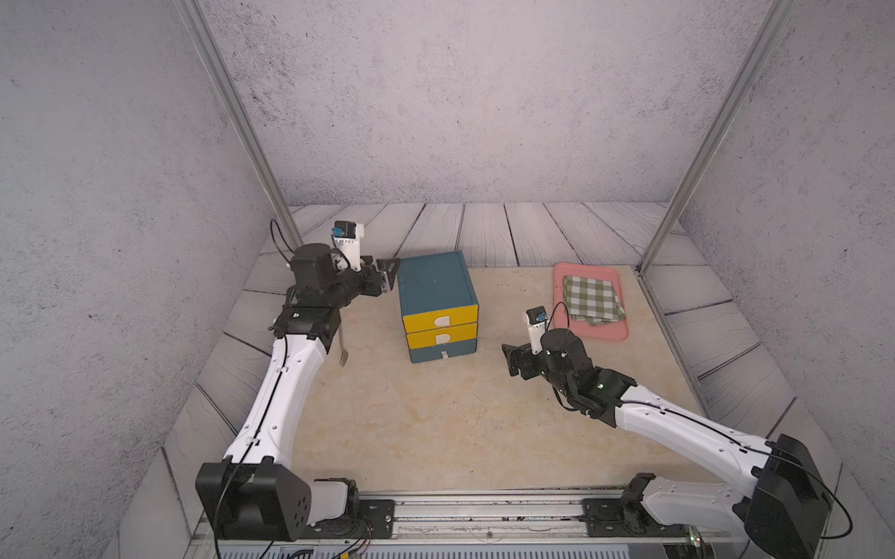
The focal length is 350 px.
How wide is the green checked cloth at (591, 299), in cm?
17.7
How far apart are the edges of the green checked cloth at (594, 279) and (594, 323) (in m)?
0.17
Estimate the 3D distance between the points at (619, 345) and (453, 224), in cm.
62.9
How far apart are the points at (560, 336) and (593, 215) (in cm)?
64.8
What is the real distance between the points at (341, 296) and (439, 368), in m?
0.44
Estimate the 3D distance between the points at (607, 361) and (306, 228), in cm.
101.3
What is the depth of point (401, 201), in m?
1.08
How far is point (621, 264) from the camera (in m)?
1.26
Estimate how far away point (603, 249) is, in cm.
122.4
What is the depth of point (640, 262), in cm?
124.6
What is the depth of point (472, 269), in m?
1.25
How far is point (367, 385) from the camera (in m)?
0.96
